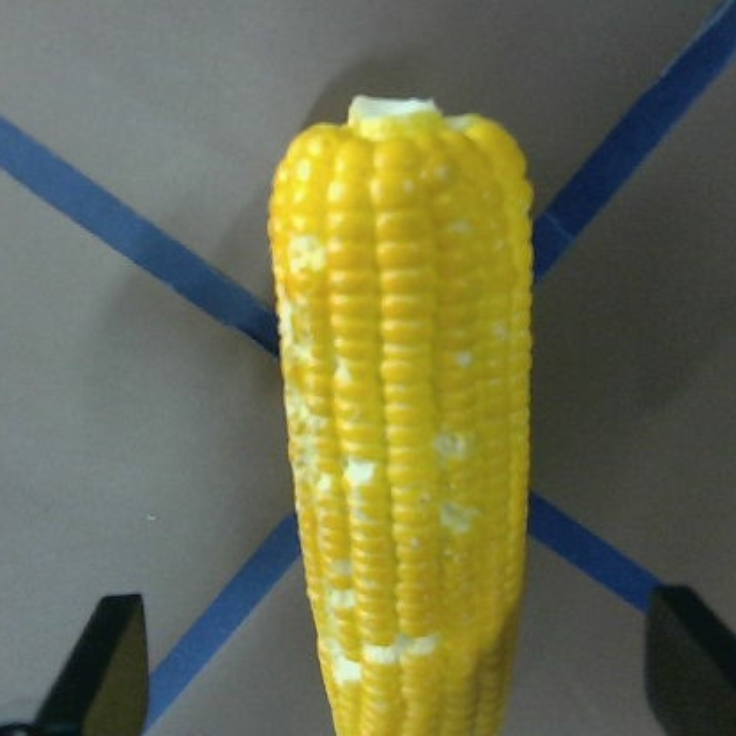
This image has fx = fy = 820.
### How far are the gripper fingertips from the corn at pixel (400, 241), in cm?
roughly 7.4 cm

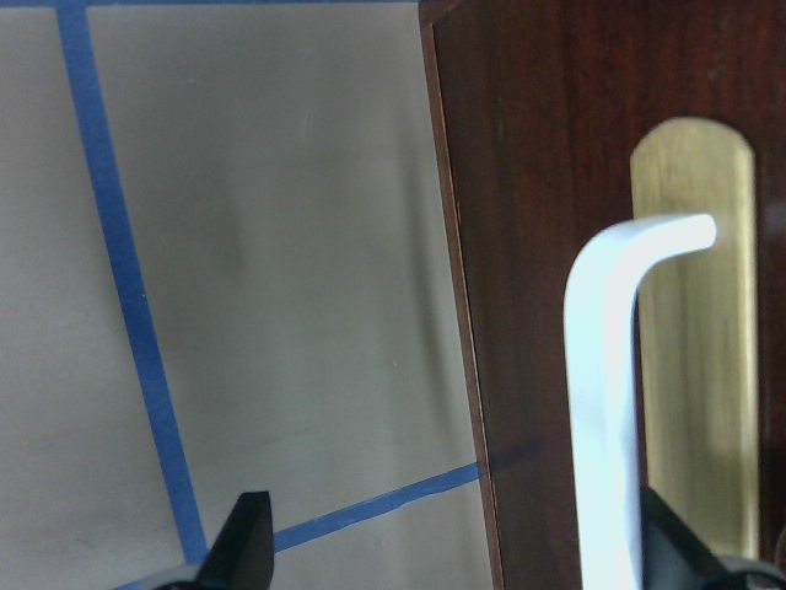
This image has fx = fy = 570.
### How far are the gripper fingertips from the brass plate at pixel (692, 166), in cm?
roughly 10.8 cm

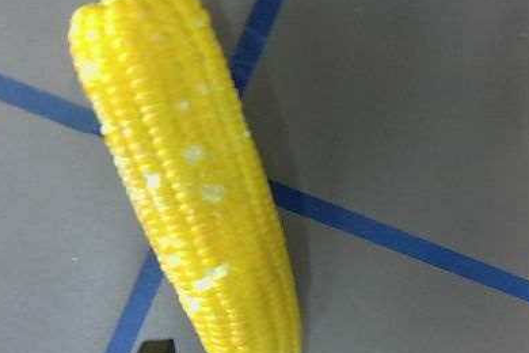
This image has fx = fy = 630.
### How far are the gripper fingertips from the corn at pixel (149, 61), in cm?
roughly 10.8 cm

